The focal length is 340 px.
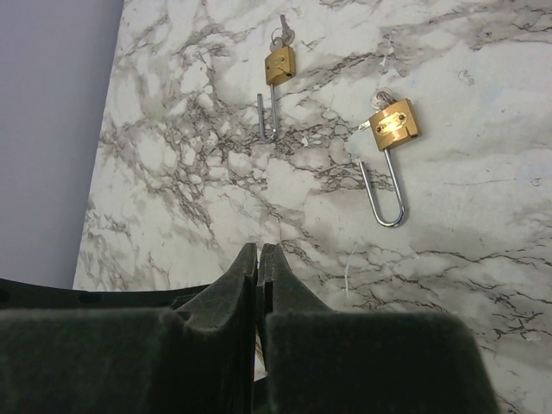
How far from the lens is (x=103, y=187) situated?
1.877 ft

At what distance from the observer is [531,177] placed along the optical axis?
0.187 metres

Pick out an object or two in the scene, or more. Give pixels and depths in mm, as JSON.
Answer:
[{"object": "open padlock", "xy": [394, 122], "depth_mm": 228}]

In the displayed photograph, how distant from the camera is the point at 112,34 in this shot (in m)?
0.594

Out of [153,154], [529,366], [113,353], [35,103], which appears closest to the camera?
[113,353]

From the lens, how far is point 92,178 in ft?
1.981

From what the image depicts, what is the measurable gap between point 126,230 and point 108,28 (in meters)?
0.366

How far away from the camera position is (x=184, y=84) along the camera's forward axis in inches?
16.83

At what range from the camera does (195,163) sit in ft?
1.305

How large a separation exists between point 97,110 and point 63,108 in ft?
0.181

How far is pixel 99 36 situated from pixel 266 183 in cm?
48.2

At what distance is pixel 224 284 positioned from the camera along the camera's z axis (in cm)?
9.7

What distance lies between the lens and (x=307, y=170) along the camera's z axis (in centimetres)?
29.0

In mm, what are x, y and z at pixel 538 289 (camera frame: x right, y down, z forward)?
(141, 44, 182)

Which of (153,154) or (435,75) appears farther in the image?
(153,154)

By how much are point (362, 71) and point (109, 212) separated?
456 mm

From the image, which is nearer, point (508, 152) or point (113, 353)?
point (113, 353)

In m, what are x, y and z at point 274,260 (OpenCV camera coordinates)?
(-0.001, 0.018, 0.119)
